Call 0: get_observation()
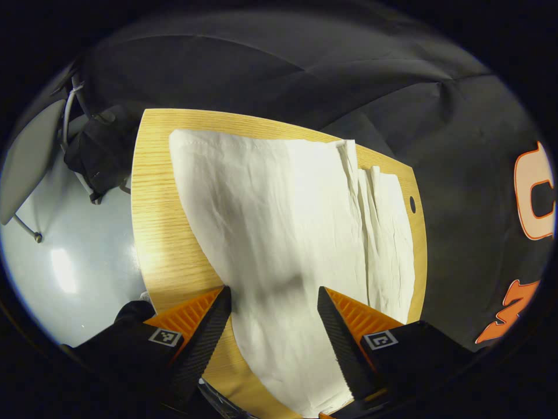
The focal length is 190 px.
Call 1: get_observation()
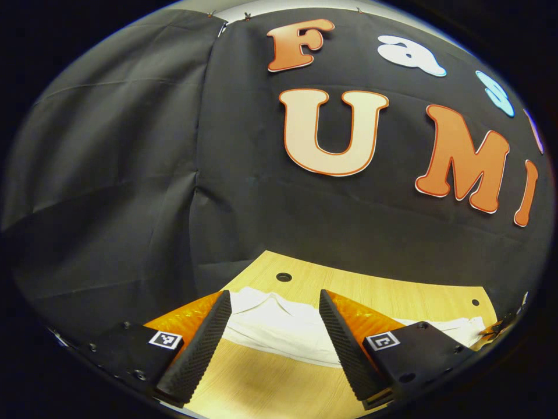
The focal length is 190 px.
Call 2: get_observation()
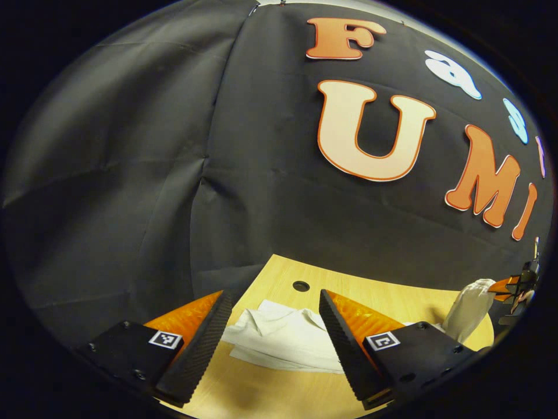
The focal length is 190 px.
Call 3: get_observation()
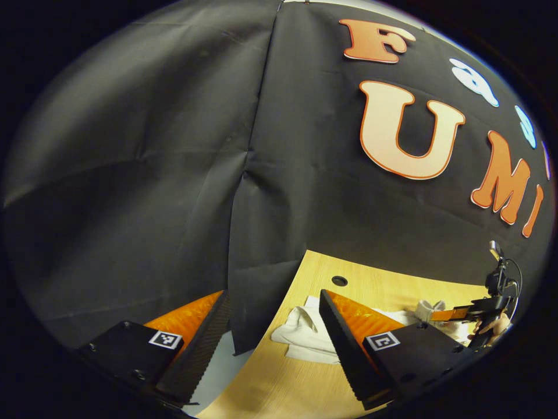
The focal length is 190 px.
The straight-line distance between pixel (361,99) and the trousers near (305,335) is 72.3 cm.
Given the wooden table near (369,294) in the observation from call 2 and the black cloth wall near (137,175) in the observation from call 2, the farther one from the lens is the wooden table.
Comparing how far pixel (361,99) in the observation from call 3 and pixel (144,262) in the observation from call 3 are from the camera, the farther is pixel (361,99) in the observation from call 3.
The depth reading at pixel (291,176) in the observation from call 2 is 56.2 cm.
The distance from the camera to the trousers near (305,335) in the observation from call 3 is 31.1 cm.
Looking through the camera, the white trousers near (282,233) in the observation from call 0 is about 17.7 cm away.
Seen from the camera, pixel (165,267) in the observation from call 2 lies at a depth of 49.0 cm.
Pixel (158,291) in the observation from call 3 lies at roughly 38.3 cm from the camera.
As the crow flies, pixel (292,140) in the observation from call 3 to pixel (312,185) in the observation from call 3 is 17.3 cm.
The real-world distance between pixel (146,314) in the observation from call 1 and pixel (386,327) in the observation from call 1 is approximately 89.8 cm.
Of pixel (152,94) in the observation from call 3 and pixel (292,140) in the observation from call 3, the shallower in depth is pixel (152,94) in the observation from call 3.
